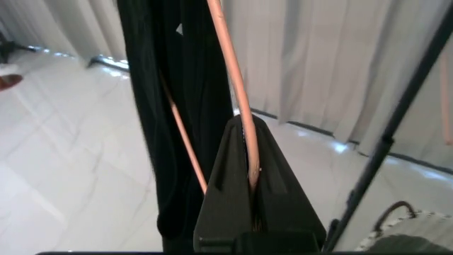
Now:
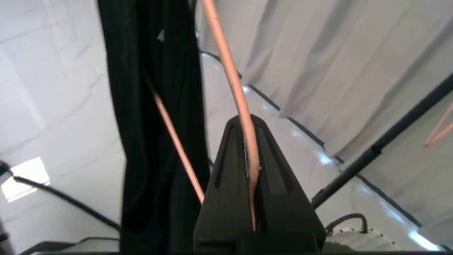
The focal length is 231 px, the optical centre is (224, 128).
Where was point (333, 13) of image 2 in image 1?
[288, 14]
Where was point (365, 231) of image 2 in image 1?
[414, 216]
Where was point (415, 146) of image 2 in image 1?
[421, 103]
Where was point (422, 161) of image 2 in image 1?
[433, 114]
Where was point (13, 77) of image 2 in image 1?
[19, 192]
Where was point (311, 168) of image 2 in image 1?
[330, 161]
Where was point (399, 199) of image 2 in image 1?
[429, 157]
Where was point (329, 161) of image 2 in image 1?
[345, 147]
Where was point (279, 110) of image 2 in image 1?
[277, 118]
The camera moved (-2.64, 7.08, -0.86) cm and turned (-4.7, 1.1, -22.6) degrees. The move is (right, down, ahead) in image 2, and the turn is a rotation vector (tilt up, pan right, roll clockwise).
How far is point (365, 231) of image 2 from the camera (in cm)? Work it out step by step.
Same point in image 1: (414, 216)
Lens distortion: small
With the camera's turn undone = (414, 216) rotated by (4.7, -1.1, 22.6) degrees = (358, 256)
Parallax in y = 256 - 231 = 25 px
Pixels from centre = 256 - 128 = 128 px
Depth = (focal length * move down - pixels from centre * move ahead) / parallax = (231 * 7.08 - 128 * (-0.86)) / 25 = (1635.48 - (-110.08)) / 25 = 1745.56 / 25 = 69.8 cm
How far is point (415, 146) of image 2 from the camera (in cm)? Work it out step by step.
Same point in image 1: (421, 103)
Lens distortion: small
With the camera's turn undone = (421, 103) rotated by (4.7, -1.1, 22.6) degrees = (411, 161)
Parallax in y = 161 - 146 = 15 px
Pixels from centre = 161 - 128 = 33 px
Depth = (focal length * move down - pixels from centre * move ahead) / parallax = (231 * 7.08 - 33 * (-0.86)) / 15 = (1635.48 - (-28.38)) / 15 = 1663.86 / 15 = 110.9 cm
